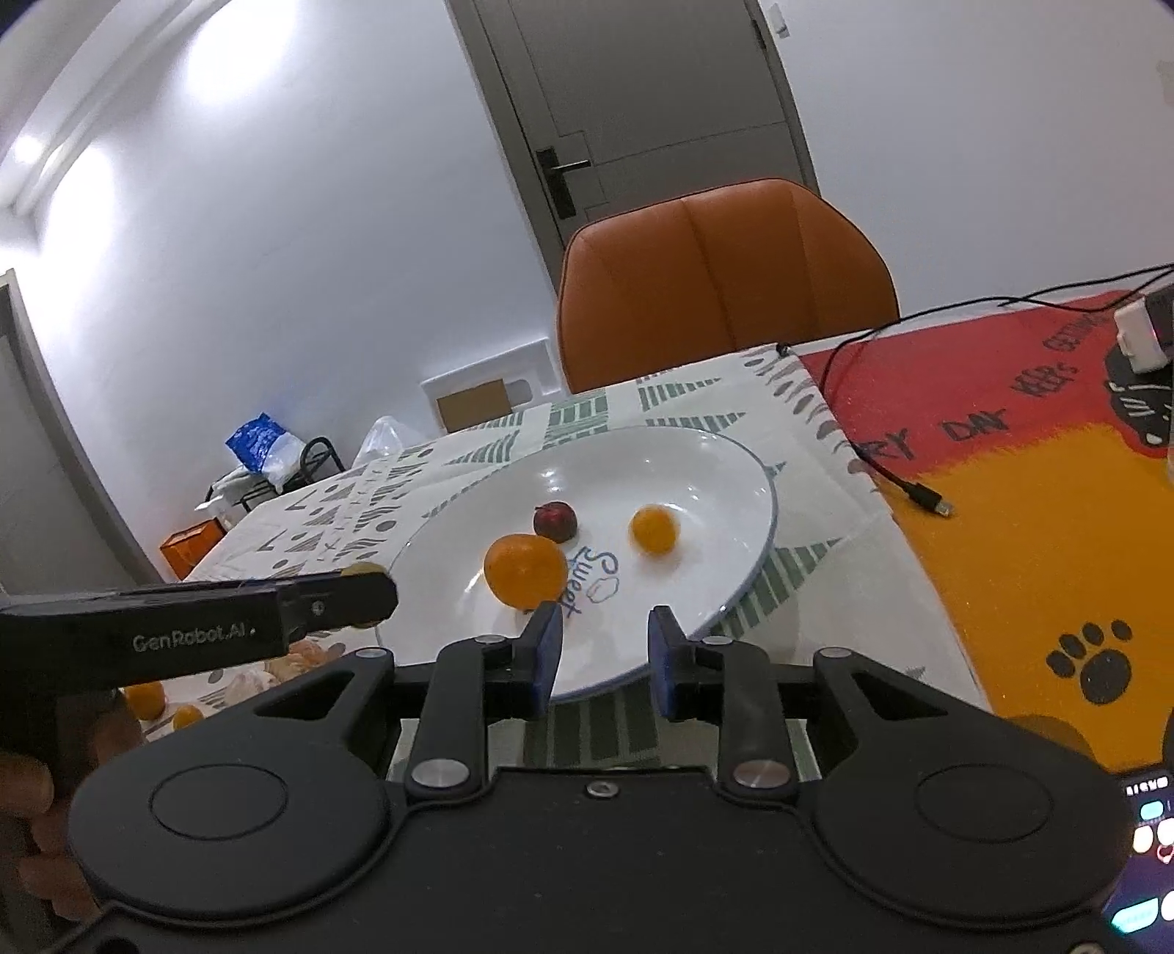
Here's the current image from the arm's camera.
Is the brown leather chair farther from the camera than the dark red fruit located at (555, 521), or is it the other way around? the brown leather chair
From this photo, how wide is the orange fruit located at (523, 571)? roughly 43 millimeters
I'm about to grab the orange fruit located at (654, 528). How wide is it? roughly 25 millimeters
